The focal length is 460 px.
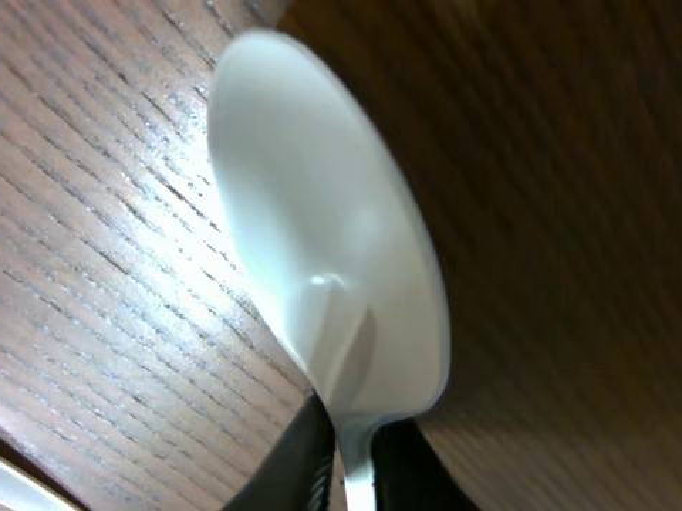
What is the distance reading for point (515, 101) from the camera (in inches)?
2.48

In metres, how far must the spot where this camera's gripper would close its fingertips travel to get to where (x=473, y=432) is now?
0.029

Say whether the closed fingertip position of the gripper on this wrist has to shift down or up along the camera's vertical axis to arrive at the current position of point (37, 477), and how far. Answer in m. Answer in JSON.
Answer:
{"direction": "down", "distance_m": 0.022}

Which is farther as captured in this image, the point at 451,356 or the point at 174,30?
the point at 451,356

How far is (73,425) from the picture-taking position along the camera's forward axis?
0.105 m

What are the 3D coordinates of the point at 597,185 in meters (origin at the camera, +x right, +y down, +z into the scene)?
(0.039, -0.011, 0.069)

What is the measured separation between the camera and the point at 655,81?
0.061 meters

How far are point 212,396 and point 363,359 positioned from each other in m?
0.036

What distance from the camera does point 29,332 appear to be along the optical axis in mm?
90

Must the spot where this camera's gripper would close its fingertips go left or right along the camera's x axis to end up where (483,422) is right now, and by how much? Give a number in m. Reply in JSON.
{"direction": "right", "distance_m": 0.030}

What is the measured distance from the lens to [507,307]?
81 mm

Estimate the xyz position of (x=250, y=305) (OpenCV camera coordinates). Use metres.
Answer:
(-0.016, 0.009, 0.083)

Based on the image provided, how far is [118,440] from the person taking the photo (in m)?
0.107

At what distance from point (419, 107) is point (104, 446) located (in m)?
0.104

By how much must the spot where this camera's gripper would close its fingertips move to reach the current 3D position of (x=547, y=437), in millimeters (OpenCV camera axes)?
(45, 6, 5)

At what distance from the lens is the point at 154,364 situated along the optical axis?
93 mm

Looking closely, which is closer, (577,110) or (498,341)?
(577,110)

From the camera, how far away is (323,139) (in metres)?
0.066

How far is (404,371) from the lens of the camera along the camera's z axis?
0.084 meters

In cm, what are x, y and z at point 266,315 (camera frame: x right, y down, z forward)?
(-1.3, 1.1, 8.2)

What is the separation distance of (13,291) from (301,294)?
0.054m

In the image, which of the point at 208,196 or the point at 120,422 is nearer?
the point at 208,196
